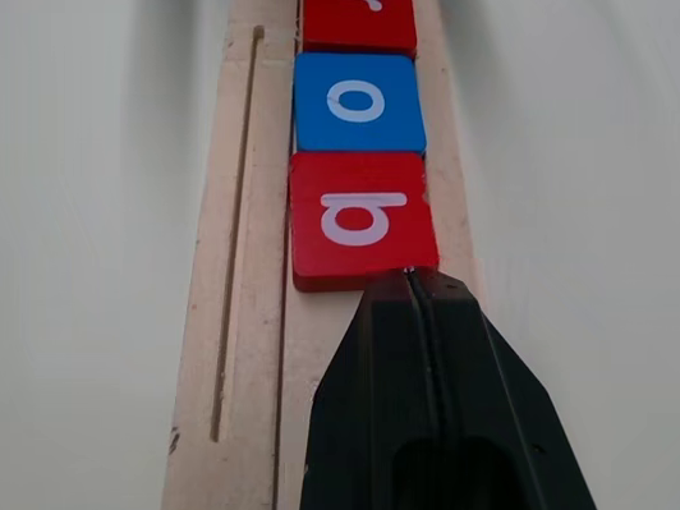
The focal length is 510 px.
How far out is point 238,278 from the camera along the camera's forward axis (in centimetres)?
9.7

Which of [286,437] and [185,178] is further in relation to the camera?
[185,178]

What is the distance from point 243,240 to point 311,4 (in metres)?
0.062

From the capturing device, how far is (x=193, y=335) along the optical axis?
0.092 meters

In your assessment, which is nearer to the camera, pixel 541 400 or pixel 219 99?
pixel 541 400

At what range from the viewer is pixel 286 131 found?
4.32 inches

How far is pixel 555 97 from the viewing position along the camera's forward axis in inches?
5.55

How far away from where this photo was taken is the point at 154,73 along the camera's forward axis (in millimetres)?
134

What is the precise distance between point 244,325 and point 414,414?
1.69 inches

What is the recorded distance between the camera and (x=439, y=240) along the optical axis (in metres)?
0.104

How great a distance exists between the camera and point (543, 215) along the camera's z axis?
0.412 feet

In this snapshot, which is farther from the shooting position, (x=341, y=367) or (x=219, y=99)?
(x=219, y=99)

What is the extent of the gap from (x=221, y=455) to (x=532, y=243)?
0.085m

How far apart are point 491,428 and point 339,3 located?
10.3cm

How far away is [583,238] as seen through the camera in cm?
12.4

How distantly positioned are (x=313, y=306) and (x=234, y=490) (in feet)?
0.109

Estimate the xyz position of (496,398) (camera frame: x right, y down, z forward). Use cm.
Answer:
(1.9, 1.8, 6.2)

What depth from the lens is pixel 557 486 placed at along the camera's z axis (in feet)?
0.183

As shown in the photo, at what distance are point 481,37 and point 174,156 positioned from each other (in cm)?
9.5

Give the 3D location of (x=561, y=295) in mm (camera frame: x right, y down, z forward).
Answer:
(52, 10, 118)

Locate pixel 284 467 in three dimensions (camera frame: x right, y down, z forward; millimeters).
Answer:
(-9, 34, 83)
